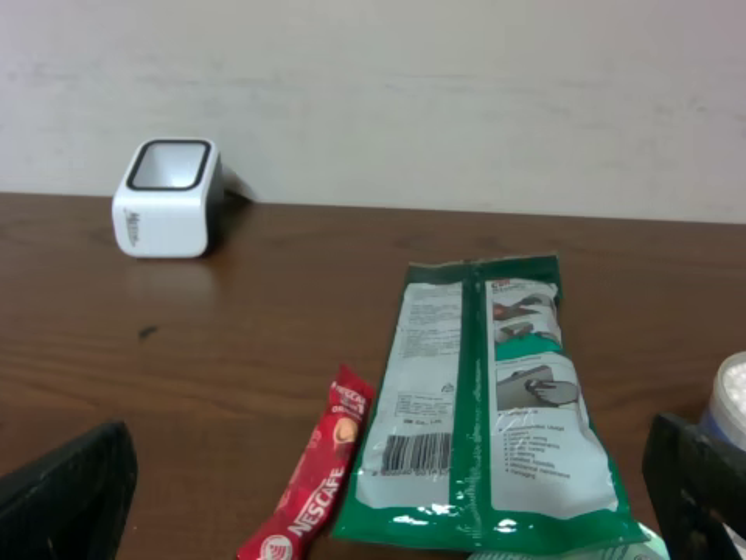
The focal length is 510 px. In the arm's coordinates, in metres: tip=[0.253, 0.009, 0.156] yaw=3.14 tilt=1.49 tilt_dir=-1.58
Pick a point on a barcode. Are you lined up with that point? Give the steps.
Barcode: pixel (418, 453)
Spot straight below the gripper: below the image
Error right in the image ≈ 0.020 m
Error up in the image ≈ 0.125 m
Image right, in the arm's axes = (cos(yaw), sin(yaw)) = (cos(3.14), sin(3.14)) = (-1.000, 0.002)
Image up, in the arm's axes = (-sin(yaw), cos(yaw)) = (-0.002, -1.000)
Move = error right · image right + error up · image up = 0.020 · (-1.000, 0.002) + 0.125 · (-0.002, -1.000) = (-0.020, -0.125) m
Target = tip + move = (0.253, 0.009) + (-0.020, -0.125) = (0.233, -0.116) m
Length of the move = √((-0.020)² + (-0.125)²) = 0.127 m
Lined up (within 0.02 m)? 0.127 ≥ 0.02, so no
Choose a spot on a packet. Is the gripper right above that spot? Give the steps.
Packet: pixel (484, 475)
Spot straight below the gripper: below the image
Error right in the image ≈ 0.051 m
Error up in the image ≈ 0.105 m
Image right, in the arm's axes = (cos(yaw), sin(yaw)) = (cos(3.14), sin(3.14)) = (-1.000, 0.002)
Image up, in the arm's axes = (-sin(yaw), cos(yaw)) = (-0.002, -1.000)
Move = error right · image right + error up · image up = 0.051 · (-1.000, 0.002) + 0.105 · (-0.002, -1.000) = (-0.051, -0.105) m
Target = tip + move = (0.253, 0.009) + (-0.051, -0.105) = (0.202, -0.096) m
Length of the move = √((-0.051)² + (-0.105)²) = 0.117 m
Lined up (within 0.02 m)? 0.117 ≥ 0.02, so no
